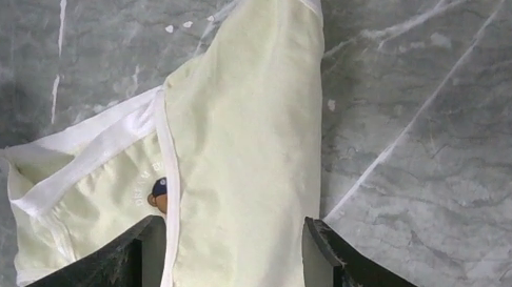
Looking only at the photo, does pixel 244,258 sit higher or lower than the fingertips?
In the photo, pixel 244,258 appears lower than the fingertips.
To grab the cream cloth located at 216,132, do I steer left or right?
Looks like left.
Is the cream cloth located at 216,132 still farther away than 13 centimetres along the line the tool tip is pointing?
no
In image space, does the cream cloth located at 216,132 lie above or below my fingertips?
In the image, the cream cloth located at 216,132 is above the fingertips.
